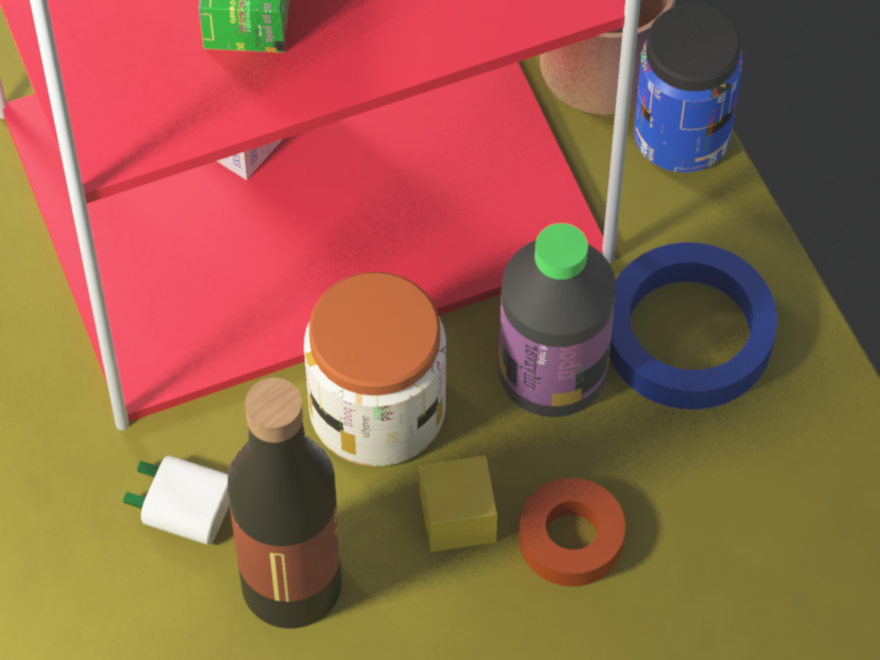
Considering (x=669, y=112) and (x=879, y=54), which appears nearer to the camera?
(x=669, y=112)

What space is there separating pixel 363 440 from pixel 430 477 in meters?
0.05

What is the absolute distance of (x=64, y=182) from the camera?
1.94 meters

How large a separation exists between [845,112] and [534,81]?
1.15 meters

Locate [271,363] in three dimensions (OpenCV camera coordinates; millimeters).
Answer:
(-103, 20, 1880)

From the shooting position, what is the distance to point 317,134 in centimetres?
196.0

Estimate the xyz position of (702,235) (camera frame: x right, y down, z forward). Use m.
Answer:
(0.166, -0.060, 1.937)

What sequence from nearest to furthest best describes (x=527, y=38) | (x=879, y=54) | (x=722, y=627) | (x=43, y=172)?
(x=527, y=38) < (x=722, y=627) < (x=43, y=172) < (x=879, y=54)

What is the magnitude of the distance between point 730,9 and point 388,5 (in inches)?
58.64

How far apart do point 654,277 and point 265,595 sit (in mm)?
327

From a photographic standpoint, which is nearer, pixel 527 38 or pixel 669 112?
pixel 527 38

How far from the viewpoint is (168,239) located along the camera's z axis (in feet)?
6.31

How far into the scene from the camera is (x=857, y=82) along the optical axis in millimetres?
3099

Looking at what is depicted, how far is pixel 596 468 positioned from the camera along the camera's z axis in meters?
1.86

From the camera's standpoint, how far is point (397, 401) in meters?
1.78

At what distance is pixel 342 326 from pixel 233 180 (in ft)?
0.65

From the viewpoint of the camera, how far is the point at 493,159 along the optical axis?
1951mm

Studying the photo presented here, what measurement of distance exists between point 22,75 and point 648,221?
41.9 cm

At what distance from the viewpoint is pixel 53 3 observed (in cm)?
169.7

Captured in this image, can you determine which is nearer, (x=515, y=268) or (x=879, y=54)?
(x=515, y=268)

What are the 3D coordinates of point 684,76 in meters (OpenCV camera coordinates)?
(0.149, -0.154, 1.865)

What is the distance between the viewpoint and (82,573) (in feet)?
5.98

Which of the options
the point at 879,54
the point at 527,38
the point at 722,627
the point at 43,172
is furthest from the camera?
the point at 879,54
